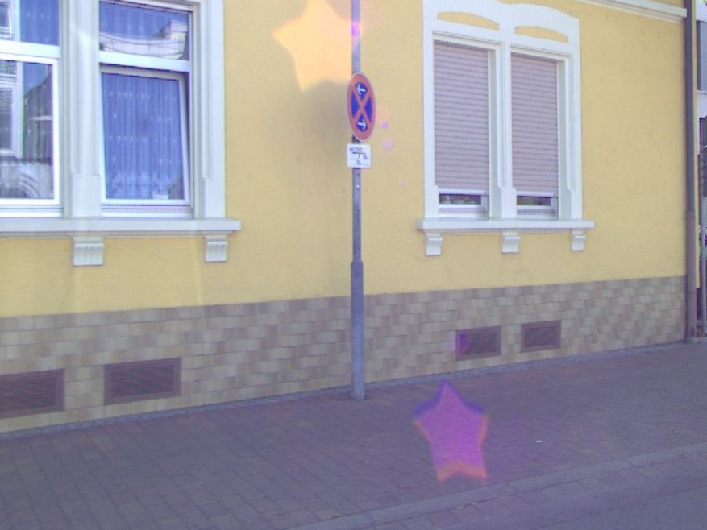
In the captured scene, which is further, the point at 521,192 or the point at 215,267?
the point at 521,192

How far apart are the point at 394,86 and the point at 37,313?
3876 mm

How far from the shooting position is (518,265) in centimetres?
883

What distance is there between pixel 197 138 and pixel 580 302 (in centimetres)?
491

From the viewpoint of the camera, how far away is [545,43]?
9045mm

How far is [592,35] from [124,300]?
20.6 ft

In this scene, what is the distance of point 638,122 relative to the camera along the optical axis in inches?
387

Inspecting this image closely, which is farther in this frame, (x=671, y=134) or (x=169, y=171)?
(x=671, y=134)

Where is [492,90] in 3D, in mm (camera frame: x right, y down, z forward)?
(1540, -1862, 8619)

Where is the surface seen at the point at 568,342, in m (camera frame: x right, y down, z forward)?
(2.52, 0.87, 9.15)

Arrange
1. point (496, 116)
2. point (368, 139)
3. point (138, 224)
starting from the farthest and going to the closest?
point (496, 116)
point (368, 139)
point (138, 224)

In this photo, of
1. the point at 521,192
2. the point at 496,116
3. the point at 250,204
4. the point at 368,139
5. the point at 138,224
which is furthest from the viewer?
the point at 521,192

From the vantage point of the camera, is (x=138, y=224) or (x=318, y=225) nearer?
(x=138, y=224)

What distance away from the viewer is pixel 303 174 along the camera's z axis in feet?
24.4

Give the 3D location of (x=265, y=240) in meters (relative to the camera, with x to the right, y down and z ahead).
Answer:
(-0.78, -0.22, 7.26)

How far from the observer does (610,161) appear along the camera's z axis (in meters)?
9.54

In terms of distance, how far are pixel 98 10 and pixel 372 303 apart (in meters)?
3.56

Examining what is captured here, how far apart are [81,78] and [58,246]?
1281 mm

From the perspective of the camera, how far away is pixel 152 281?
22.1 feet

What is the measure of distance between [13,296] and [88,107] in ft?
5.00

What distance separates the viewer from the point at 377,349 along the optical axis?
7.92 meters

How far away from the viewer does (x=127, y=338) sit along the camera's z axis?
6.62 metres

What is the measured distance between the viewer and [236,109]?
709cm
